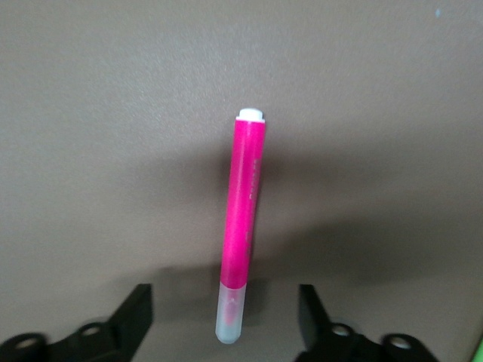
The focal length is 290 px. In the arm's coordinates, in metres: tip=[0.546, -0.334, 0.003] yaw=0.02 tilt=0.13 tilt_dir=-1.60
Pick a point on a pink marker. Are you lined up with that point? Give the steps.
Pink marker: at (249, 135)
Spot straight below the gripper: (225, 293)
Error right in the image ~ 0.015 m
Error up in the image ~ 0.089 m
Image right, in the arm's axes = (cos(yaw), sin(yaw)) = (cos(0.02), sin(0.02)) = (1.000, 0.020)
Image up, in the arm's axes = (-sin(yaw), cos(yaw)) = (-0.020, 1.000)
Move = error right * image right + error up * image up = 0.015 * (1.000, 0.020) + 0.089 * (-0.020, 1.000) = (0.013, 0.089) m
New position = tip + move = (0.546, -0.334) + (0.013, 0.089) = (0.559, -0.245) m
Length of the move = sqrt(0.013**2 + 0.089**2) = 0.090 m
Lined up (within 0.02 m)? 0.090 >= 0.02, so no
